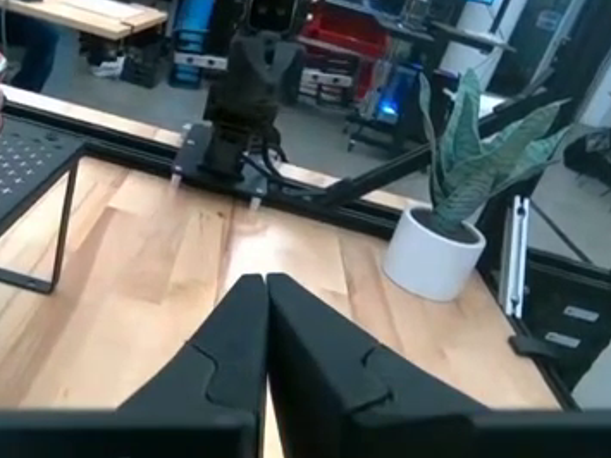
> Is it point (x=474, y=228) or point (x=610, y=367) that's closer to the camera?
point (x=474, y=228)
> Work out how far point (x=31, y=353) is from the camera's viewpoint. Measure in millimeters. A rough figure will do. Number only.
385
> What is the true 3D distance from point (x=462, y=6) to point (x=522, y=365) (millimeters)? A rough figure will do. Number only.
3843
> does point (x=522, y=365) sit further than 300 mm away from the lens
yes
> In terms of depth, which comes first from the camera: point (x=462, y=6) or point (x=64, y=286)?
point (x=64, y=286)
> Where along the depth axis is point (x=42, y=235), counting from the camera (millimeters)? A rough figure will do. Number only.
516
